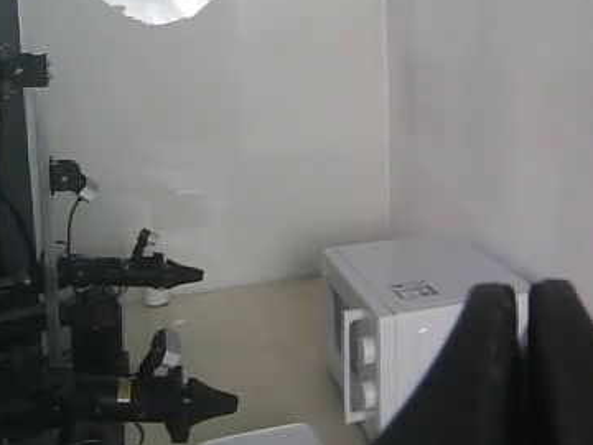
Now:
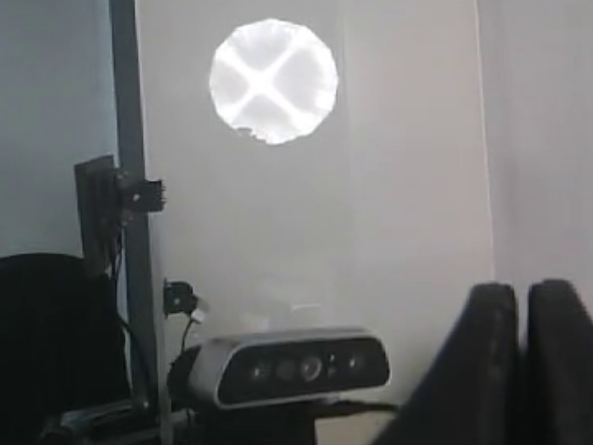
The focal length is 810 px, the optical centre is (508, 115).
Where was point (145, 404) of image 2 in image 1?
[27, 281]
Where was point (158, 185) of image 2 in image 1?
[43, 59]
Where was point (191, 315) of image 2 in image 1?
[80, 194]
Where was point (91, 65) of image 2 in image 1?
out of view
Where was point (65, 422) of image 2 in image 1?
out of view
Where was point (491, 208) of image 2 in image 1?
[385, 100]
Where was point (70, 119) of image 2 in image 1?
out of view
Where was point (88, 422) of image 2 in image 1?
out of view
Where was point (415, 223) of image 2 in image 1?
[307, 112]
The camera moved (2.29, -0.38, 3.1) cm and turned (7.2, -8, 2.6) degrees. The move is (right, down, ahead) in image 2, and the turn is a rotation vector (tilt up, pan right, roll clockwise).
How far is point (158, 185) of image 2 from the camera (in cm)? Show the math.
In image 1: (43, 59)
Lens distortion: too large to triangulate
Depth ≈ 134.8 cm
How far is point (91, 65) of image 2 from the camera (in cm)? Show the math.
In image 1: out of view, so can't triangulate
Depth ≈ 376.6 cm
